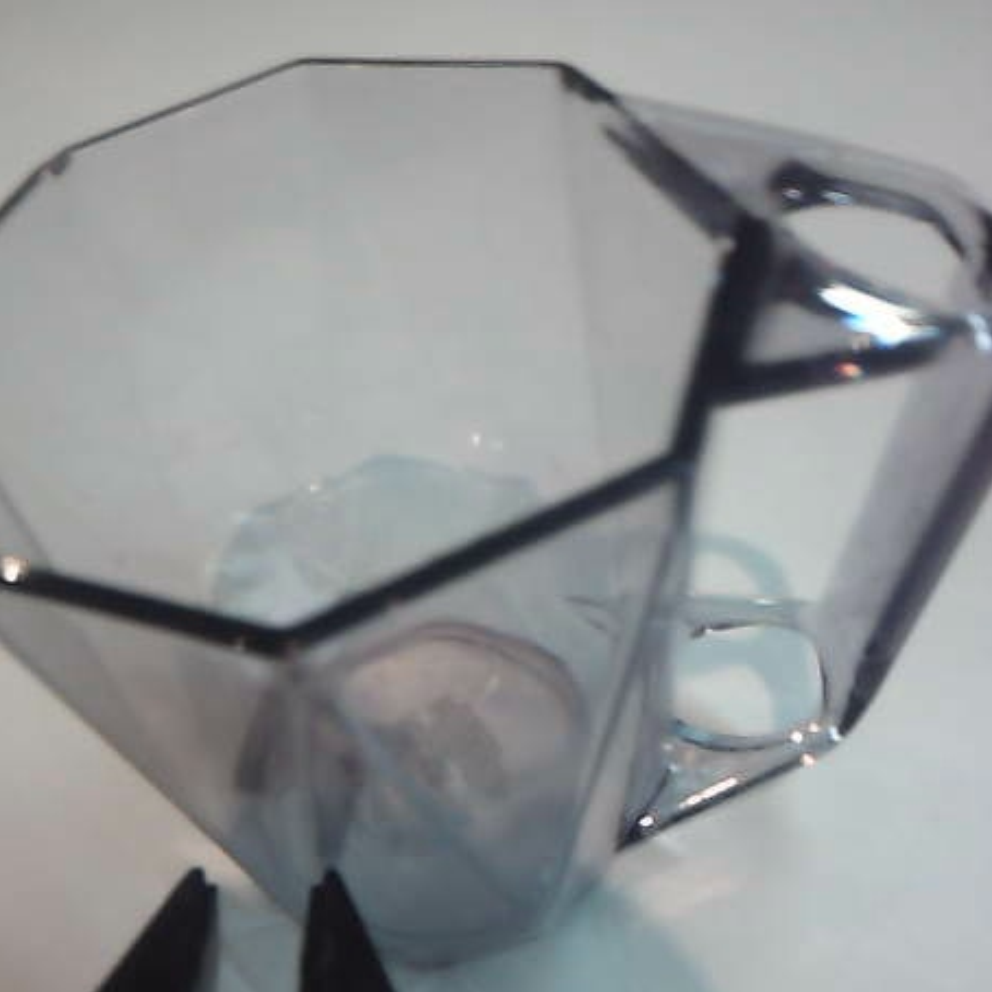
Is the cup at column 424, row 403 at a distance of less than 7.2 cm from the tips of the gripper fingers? no
